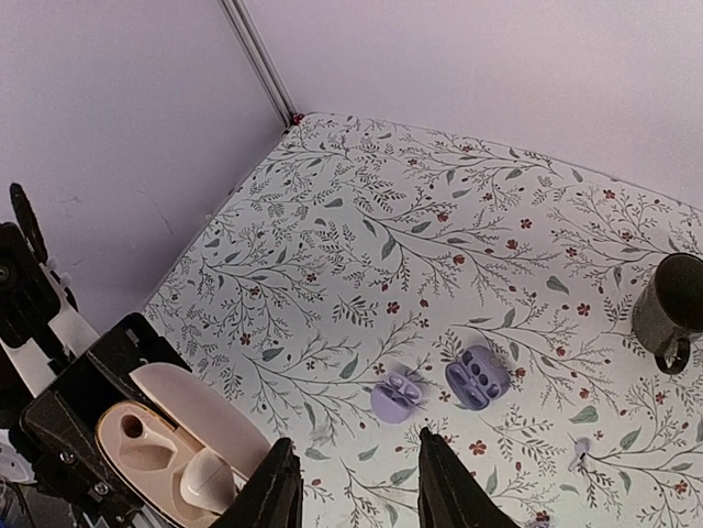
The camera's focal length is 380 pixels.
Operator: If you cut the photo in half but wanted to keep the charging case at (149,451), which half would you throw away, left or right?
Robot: right
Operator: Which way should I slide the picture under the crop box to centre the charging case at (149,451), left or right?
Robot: right
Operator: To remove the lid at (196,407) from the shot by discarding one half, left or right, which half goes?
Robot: left
